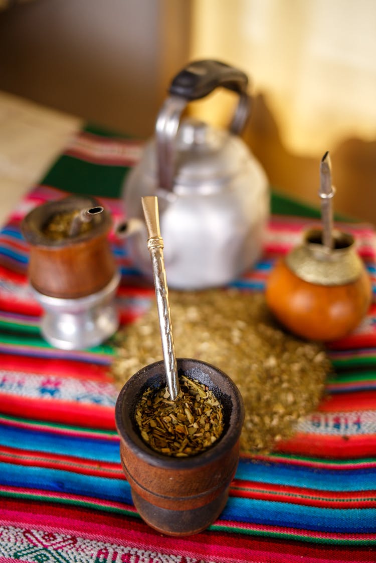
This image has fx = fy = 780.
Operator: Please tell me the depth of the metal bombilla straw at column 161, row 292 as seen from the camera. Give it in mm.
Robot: It's 538 millimeters away.
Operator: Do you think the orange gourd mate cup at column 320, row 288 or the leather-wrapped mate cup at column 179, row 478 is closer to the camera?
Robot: The nearer one is the leather-wrapped mate cup.
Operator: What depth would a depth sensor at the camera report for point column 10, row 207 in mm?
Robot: 868 millimeters, roughly.
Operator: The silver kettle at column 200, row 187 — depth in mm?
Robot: Roughly 724 millimeters.
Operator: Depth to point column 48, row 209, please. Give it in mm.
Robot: I'd say 674 millimeters.
